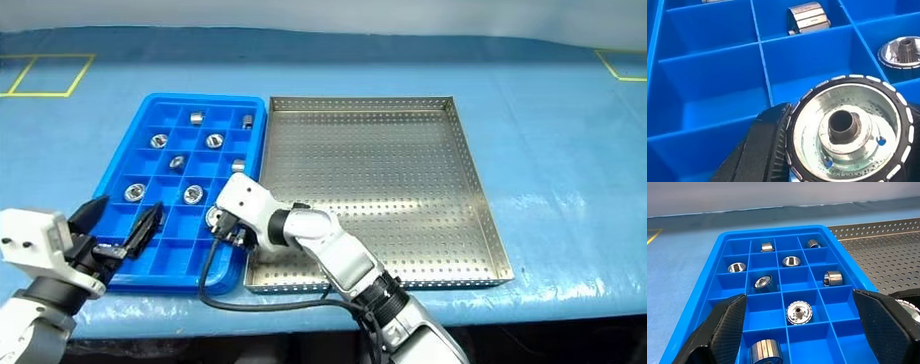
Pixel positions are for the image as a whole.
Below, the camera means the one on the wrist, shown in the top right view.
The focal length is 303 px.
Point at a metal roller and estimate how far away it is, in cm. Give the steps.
Location: (850, 141)
Opposite edges: (787, 134), (911, 152)
Size in the image = √((911 - 787)² + (152 - 134)²) = 125 px
True size ≈ 3.4 cm
Distance = focal length · true size / size in the image = 303 · 3.4 / 125 = 8.2 cm
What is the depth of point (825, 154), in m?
0.08
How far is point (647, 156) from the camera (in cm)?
11.7
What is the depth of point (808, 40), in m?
0.17
